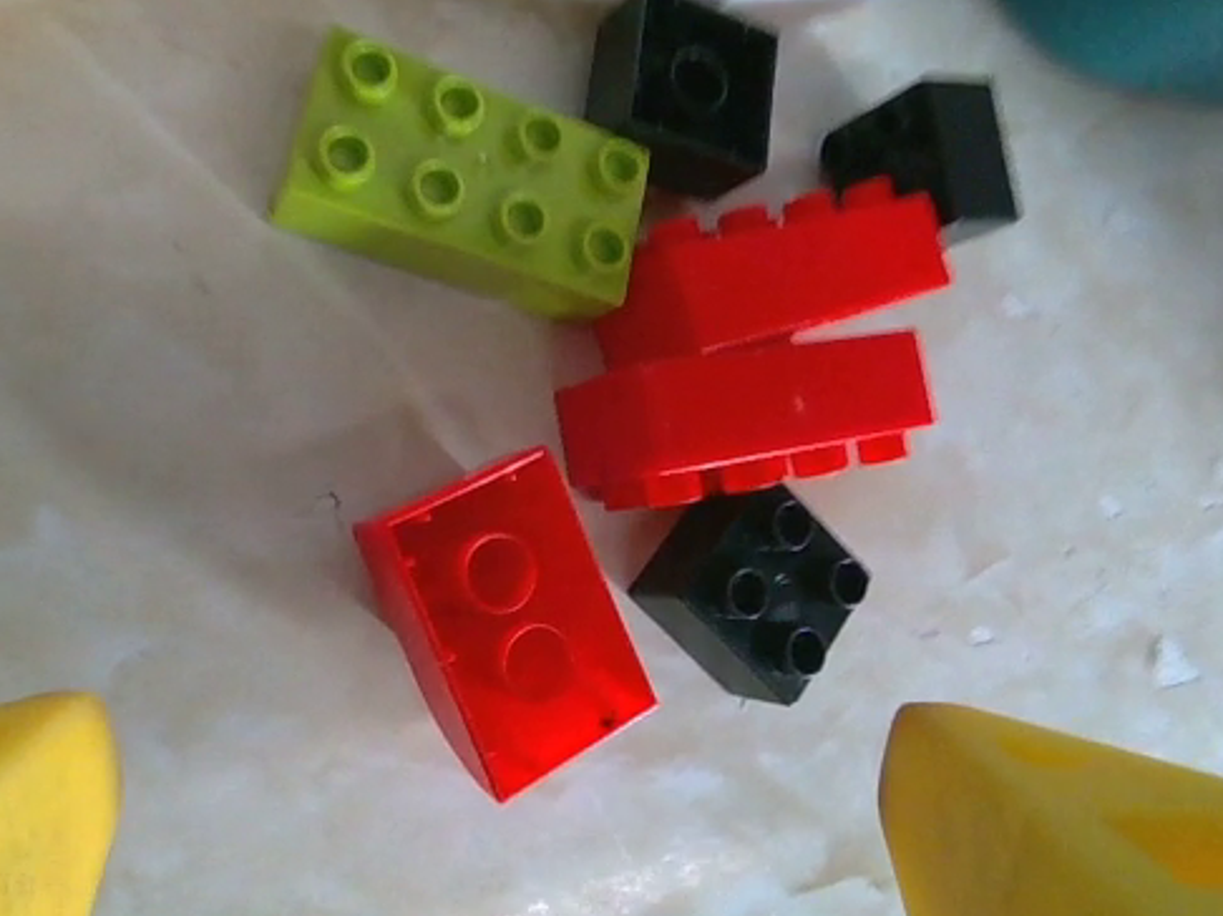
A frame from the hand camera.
Would rotating the camera to the left push the lime brick at (426,172) further from the centre of view? No
Is the lime brick at (426,172) more or less of a hazard to an arm working on the left side of the view than to one on the right? More
